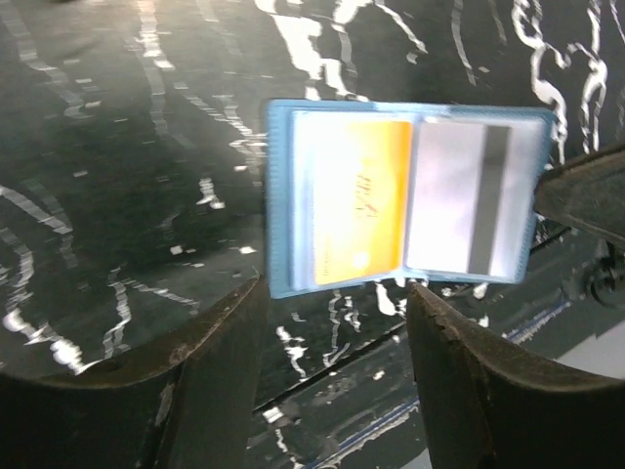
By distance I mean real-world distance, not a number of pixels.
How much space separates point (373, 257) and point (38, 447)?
7.96 inches

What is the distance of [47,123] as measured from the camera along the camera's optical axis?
0.176 metres

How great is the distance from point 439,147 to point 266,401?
0.180m

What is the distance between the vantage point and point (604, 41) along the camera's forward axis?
0.263 m

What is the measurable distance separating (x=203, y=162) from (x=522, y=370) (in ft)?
0.550

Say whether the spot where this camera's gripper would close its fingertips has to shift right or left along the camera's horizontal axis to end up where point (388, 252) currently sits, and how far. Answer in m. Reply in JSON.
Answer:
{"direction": "right", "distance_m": 0.036}

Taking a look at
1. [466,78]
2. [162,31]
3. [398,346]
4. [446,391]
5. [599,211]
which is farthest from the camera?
[398,346]

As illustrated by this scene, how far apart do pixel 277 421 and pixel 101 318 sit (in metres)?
0.128

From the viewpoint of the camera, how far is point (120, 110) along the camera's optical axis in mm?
183

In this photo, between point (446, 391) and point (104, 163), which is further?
point (104, 163)

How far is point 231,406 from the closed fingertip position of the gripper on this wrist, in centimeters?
5.5

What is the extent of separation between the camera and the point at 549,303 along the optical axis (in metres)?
0.329

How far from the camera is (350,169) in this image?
0.706 ft

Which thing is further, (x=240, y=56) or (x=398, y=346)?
(x=398, y=346)

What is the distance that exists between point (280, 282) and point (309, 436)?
0.123 meters

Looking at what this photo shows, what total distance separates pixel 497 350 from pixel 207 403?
6.1 centimetres

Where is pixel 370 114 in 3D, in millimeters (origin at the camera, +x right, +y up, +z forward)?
(29, 60, 211)

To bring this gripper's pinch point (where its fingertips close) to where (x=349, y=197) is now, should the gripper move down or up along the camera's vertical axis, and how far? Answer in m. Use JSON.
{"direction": "up", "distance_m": 0.038}

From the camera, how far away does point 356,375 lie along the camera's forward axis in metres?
0.282

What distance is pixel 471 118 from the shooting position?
0.215 m

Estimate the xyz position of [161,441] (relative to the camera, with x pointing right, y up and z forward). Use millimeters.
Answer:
(-24, -33, 68)

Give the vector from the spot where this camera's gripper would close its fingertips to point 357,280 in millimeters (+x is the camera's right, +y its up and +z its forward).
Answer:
(18, -7, 92)

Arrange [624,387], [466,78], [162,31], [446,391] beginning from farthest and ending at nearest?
[466,78] → [162,31] → [446,391] → [624,387]

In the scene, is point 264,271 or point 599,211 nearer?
point 599,211

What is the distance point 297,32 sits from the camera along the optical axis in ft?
0.648

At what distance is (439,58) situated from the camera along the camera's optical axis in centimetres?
22.7

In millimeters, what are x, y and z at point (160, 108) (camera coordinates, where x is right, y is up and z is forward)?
(-66, 55, 188)
